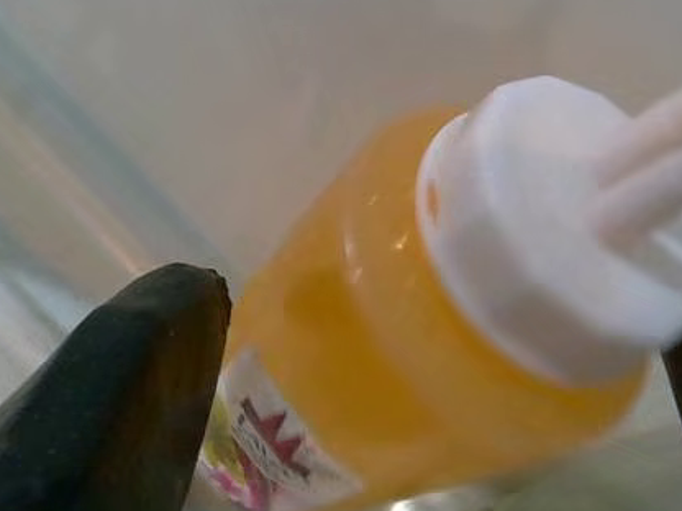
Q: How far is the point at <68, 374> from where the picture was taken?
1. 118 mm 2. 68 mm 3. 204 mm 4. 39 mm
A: 2. 68 mm
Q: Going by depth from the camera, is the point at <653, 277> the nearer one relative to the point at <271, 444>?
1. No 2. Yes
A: 2. Yes
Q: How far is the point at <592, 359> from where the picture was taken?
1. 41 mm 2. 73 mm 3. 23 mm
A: 2. 73 mm
